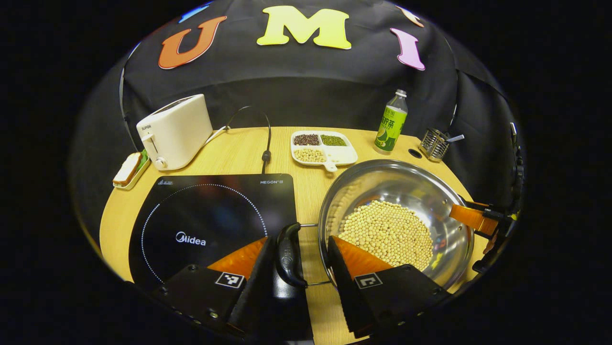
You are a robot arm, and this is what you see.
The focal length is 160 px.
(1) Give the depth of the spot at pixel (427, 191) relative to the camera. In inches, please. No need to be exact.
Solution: about 8 inches
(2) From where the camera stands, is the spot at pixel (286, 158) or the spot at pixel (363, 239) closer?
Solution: the spot at pixel (363, 239)
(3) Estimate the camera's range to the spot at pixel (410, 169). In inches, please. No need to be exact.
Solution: about 8 inches
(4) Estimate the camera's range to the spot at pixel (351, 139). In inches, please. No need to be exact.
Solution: about 17 inches
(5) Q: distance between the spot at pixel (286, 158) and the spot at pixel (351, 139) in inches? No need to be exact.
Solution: about 9 inches
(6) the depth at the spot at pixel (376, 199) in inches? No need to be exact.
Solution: about 9 inches
